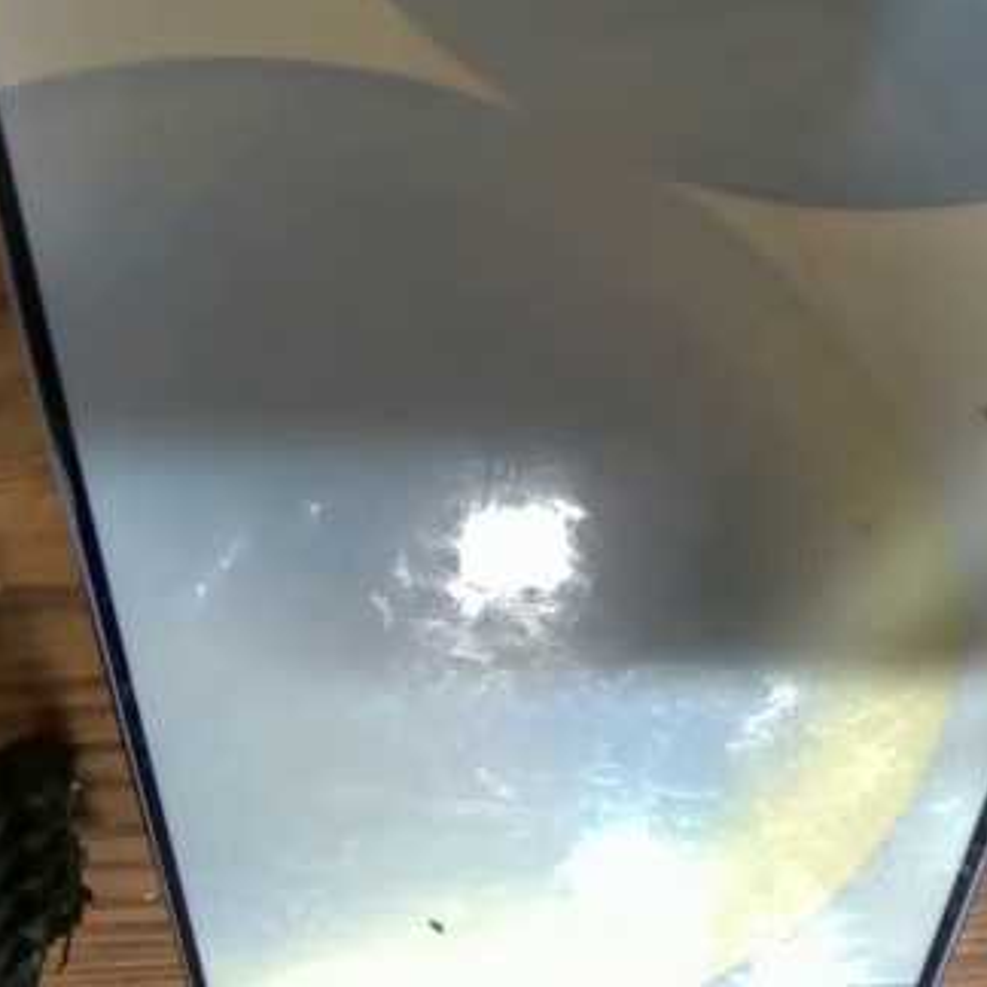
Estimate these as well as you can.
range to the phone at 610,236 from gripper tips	2.2 inches
